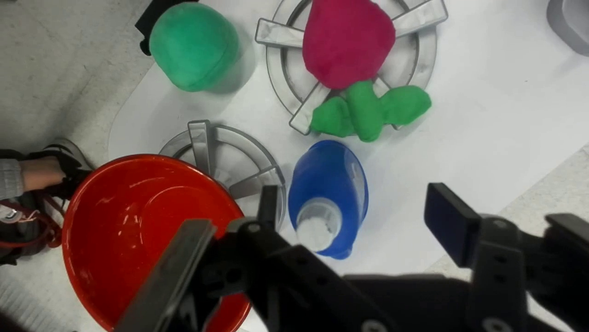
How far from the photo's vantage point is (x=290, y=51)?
27.4cm

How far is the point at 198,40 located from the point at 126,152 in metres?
0.15

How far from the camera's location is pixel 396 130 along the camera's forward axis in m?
0.27

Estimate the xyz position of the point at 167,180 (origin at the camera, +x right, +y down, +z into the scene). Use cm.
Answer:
(-10.6, 1.2, 28.2)

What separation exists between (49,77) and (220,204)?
1017 mm

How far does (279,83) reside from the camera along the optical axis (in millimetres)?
275

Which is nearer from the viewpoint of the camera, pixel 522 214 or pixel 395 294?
pixel 395 294

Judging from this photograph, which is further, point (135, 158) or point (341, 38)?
point (135, 158)

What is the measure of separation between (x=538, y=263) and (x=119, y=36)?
1.06 m

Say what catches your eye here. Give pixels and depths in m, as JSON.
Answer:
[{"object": "bowl", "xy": [133, 235], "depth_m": 0.300}, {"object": "plush", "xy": [347, 44], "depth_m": 0.214}, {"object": "bottle", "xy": [332, 185], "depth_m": 0.193}]

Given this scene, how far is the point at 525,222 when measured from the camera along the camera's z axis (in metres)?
0.64

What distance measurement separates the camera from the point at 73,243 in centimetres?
26.0

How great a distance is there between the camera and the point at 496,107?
25.4 cm

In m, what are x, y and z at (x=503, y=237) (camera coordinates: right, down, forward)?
(0.071, 0.024, 0.114)

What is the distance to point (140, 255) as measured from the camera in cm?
30.2

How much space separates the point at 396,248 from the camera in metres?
0.29

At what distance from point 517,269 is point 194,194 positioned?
250mm

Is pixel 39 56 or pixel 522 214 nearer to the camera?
pixel 522 214
